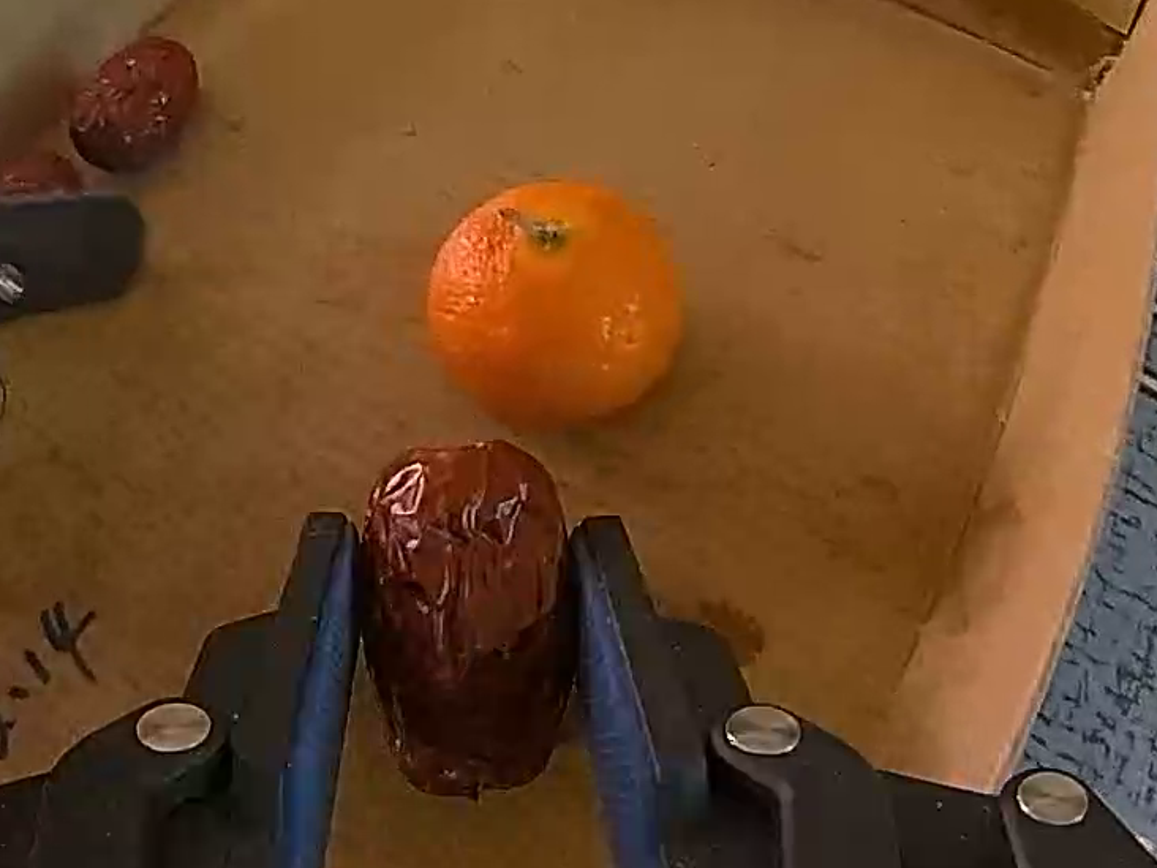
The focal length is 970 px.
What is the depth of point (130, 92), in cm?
17.5
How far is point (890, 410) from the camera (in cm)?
13.6
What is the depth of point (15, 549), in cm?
14.1
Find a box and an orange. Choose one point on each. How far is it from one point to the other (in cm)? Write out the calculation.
Box: at (876, 67), depth ≈ 17.3 cm
Orange: at (550, 302), depth ≈ 12.5 cm
Difference across the image ≈ 8.3 cm
Depth difference = 17.3 − 12.5 = 4.8 cm
Total distance = √(difference across the image² + depth difference²) = √(8.3² + 4.8²) = 9.6 cm
